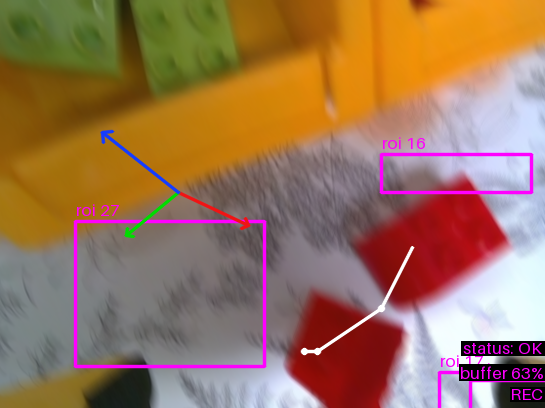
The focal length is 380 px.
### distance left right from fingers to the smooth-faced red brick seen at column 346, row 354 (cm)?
right 0.8

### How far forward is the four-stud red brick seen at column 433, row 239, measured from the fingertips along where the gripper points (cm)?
5.4

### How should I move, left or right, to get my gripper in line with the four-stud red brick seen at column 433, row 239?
right

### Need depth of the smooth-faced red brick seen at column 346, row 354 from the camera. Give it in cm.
12.2

